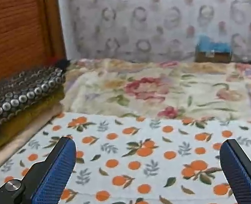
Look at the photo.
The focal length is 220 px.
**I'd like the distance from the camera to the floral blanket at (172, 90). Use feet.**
About 3.8 feet

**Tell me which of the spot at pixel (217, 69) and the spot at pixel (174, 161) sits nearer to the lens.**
The spot at pixel (174, 161)

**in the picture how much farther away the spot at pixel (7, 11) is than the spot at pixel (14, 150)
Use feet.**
About 2.0 feet

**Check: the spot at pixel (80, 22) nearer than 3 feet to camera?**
No

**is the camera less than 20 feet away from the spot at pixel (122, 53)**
Yes

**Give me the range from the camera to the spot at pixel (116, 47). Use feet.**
About 7.5 feet

